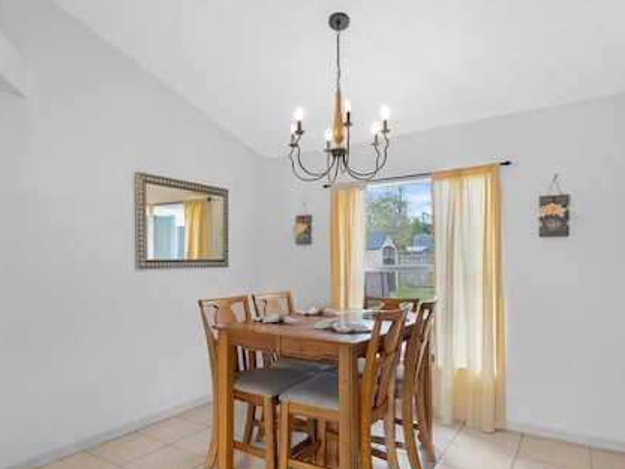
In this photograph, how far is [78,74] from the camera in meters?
2.87

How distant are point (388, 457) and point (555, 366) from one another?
5.16 feet

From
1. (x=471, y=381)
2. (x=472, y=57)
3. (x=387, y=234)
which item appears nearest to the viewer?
(x=472, y=57)

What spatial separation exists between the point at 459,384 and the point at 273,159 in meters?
2.70

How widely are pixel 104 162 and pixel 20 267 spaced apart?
0.92 meters

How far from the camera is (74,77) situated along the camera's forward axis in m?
2.84

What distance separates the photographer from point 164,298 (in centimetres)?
342

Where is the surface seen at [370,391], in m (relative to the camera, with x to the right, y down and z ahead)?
(0.28, 0.76, 2.08)

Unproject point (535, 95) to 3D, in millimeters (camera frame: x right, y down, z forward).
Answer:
(1499, -935, 3140)

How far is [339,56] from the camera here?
296 cm

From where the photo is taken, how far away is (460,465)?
106 inches

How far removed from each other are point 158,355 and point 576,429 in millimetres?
3067

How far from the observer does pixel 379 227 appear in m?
4.06

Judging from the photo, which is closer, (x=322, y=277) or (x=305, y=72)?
(x=305, y=72)

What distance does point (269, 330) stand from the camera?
7.57 ft

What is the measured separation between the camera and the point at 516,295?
129 inches

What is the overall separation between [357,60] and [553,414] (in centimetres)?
279

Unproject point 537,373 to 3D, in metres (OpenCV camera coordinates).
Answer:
(1.59, 1.00, 3.18)

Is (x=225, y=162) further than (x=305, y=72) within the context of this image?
Yes

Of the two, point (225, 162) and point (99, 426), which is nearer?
point (99, 426)

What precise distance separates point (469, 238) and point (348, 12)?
186cm

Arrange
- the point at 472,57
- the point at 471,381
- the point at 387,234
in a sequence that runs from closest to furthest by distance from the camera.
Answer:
the point at 472,57 < the point at 471,381 < the point at 387,234

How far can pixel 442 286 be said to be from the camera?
352 centimetres
